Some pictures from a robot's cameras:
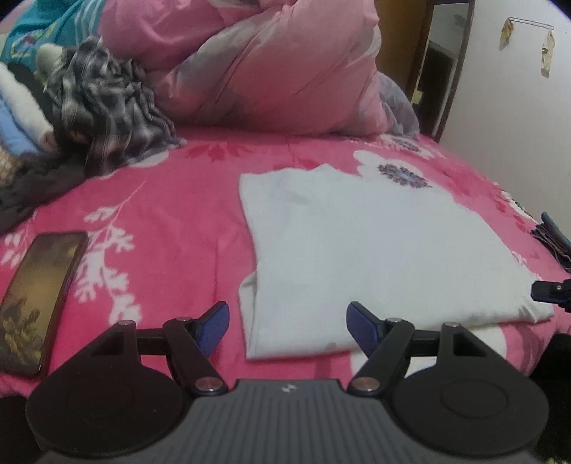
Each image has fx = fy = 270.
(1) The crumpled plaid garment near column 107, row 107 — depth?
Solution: It's 309 mm away.
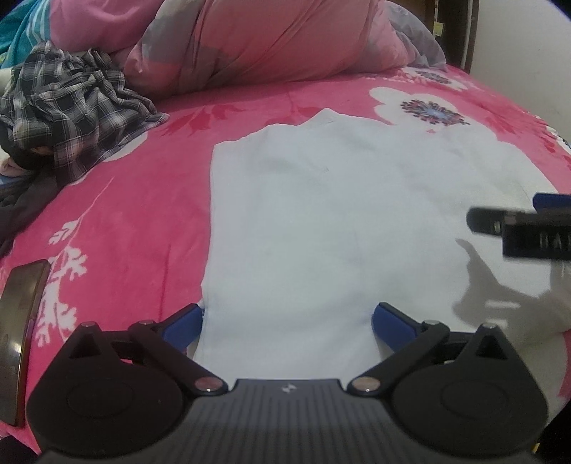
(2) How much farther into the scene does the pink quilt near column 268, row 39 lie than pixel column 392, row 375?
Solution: That's about 299 mm.
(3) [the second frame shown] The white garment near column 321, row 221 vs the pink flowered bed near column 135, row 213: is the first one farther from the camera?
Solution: No.
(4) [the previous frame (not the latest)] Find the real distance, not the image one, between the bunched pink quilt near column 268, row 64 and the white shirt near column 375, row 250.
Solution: 407 mm or so.
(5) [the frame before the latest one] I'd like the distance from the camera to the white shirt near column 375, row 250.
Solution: That's 273 mm.
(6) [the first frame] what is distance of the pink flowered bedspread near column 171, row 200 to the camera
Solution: Estimated at 301 mm.
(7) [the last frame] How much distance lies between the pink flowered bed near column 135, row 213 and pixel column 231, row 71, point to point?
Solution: Around 372 mm.
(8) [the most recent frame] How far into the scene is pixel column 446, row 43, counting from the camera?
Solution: Maybe 2013 mm.
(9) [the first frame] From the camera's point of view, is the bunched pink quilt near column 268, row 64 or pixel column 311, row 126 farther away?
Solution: Pixel column 311, row 126, I'd say.
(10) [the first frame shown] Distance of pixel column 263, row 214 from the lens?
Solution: 289 mm.
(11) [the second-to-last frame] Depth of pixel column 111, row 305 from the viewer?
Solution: The camera is 168 mm from pixel column 111, row 305.
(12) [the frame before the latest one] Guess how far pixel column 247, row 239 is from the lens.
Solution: 263 mm, roughly.
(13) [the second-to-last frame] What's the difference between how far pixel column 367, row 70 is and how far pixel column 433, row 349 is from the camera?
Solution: I'd say 461 mm.
